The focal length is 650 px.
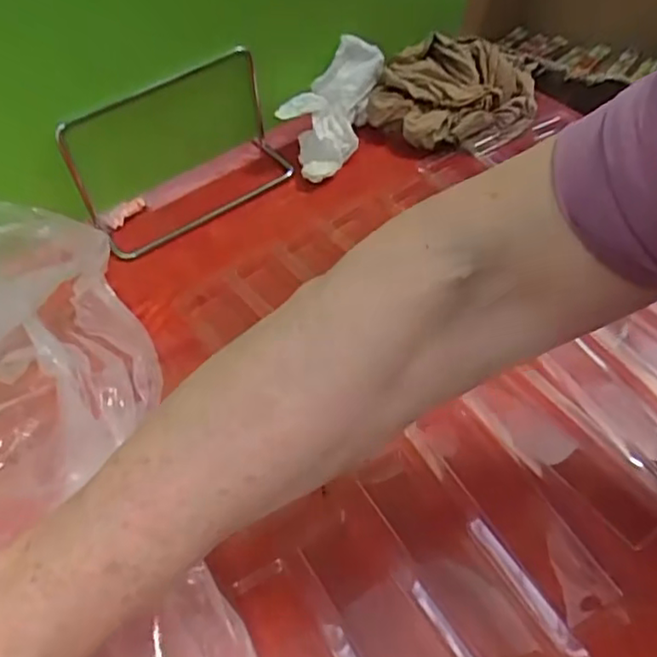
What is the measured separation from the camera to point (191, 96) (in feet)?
1.494

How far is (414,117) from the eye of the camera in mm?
501

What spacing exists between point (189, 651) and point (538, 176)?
0.234 metres

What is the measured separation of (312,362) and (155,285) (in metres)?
0.243

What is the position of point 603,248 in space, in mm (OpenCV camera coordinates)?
(89, -26, 210)

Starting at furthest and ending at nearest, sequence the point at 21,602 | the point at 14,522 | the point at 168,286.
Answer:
1. the point at 168,286
2. the point at 14,522
3. the point at 21,602

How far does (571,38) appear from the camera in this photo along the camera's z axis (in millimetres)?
1176

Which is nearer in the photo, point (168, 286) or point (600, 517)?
point (600, 517)

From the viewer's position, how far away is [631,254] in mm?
210

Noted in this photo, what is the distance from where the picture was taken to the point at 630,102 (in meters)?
0.211

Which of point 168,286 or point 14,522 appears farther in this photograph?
point 168,286

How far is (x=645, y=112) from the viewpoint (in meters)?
0.202

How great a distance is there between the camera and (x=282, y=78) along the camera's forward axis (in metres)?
0.506

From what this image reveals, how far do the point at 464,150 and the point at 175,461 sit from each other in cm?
35.6

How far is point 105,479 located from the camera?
0.236 m

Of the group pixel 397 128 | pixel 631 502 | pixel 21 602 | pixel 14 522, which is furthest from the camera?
pixel 397 128

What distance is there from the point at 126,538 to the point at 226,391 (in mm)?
60

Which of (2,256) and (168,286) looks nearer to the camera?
(2,256)

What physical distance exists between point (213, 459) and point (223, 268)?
222 millimetres

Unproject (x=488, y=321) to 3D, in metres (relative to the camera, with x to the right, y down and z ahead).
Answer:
(0.058, -0.003, 0.236)

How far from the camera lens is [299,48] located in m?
0.472

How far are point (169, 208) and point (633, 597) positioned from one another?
0.385 m

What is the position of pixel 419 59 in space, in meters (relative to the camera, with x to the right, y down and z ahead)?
(0.072, -0.214, 0.518)
